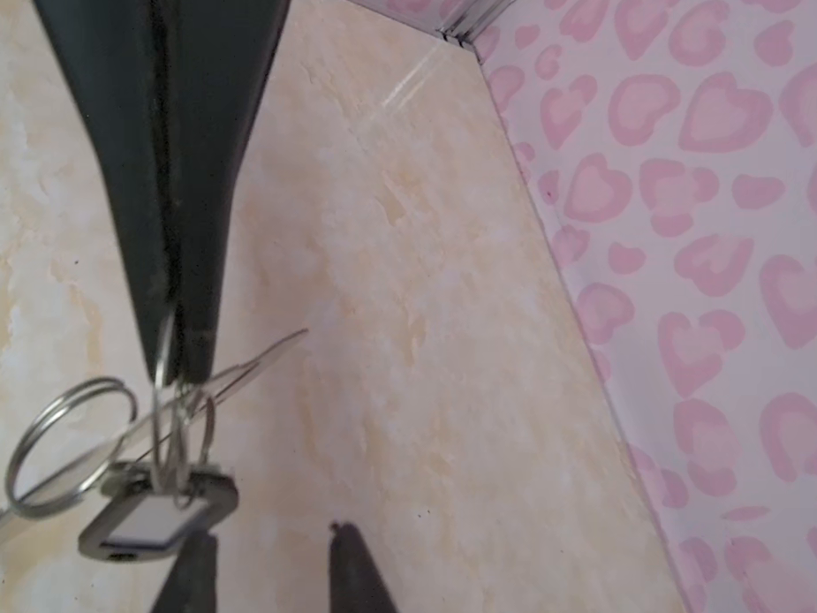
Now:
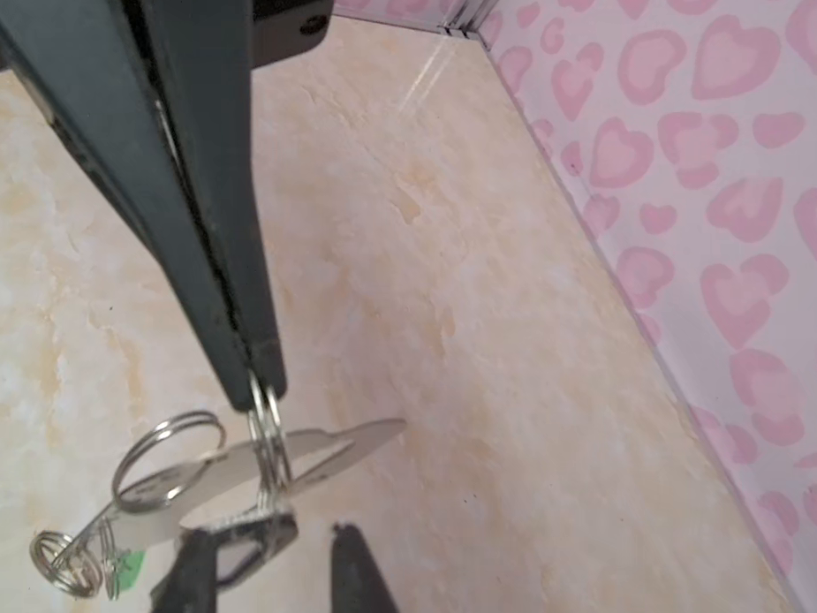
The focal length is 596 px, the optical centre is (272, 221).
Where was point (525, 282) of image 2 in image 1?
[495, 301]
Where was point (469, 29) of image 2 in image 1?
[465, 39]
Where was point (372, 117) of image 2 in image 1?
[366, 109]
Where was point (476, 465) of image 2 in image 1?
[432, 481]
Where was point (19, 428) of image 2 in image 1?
out of view
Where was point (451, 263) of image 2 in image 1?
[428, 271]
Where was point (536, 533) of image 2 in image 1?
[482, 557]
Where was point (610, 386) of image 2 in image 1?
[563, 417]
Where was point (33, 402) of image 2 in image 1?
out of view
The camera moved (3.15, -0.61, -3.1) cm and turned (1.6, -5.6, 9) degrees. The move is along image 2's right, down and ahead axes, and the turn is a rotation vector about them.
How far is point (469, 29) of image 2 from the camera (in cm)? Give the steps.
Match in image 1: (465, 39)
Lens distortion: small, but non-square pixels can throw off triangulation
Estimated depth: about 84.2 cm
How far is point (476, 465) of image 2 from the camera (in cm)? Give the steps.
Match in image 1: (432, 481)
Lens distortion: small, but non-square pixels can throw off triangulation
Estimated depth: about 43.7 cm
